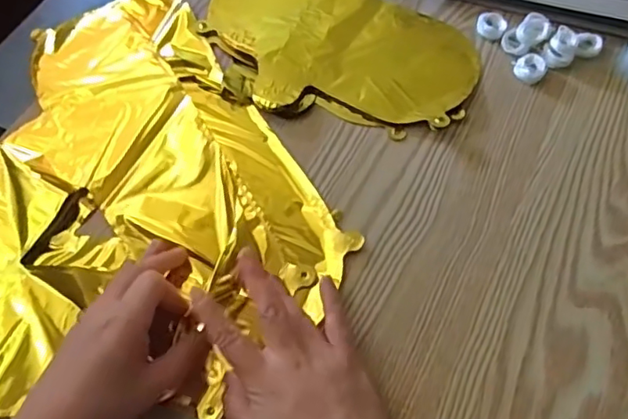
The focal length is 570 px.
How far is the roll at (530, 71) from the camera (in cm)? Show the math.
Edges: (512, 69), (547, 69)
True size ≈ 2.9 cm
Size in pixels = 547 - 512 = 35 px
Depth = focal length × true size / size in pixels = 570 × 2.9 / 35 = 47.2 cm
